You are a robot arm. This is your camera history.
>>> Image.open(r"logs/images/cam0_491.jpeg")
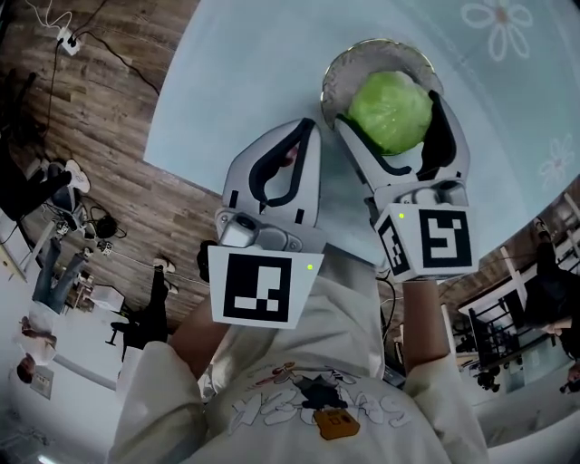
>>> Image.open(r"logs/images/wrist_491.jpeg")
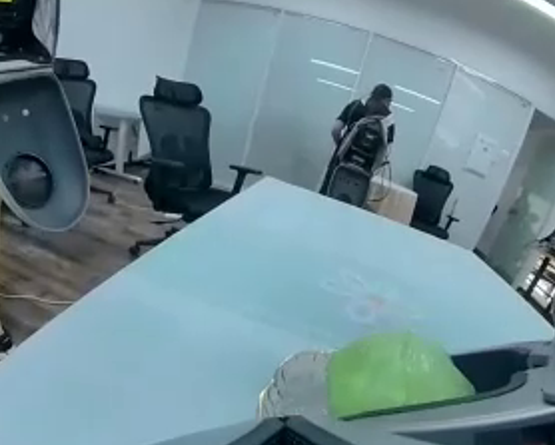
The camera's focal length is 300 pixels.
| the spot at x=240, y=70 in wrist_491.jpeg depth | 341 centimeters |
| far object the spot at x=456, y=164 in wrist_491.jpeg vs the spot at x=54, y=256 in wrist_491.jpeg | the spot at x=456, y=164 in wrist_491.jpeg |
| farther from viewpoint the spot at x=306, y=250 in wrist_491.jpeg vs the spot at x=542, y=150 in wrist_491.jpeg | the spot at x=542, y=150 in wrist_491.jpeg |
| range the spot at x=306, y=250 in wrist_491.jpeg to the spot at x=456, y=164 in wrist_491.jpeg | 355 centimeters |
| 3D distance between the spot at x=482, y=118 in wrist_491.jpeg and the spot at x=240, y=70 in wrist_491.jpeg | 284 centimeters |
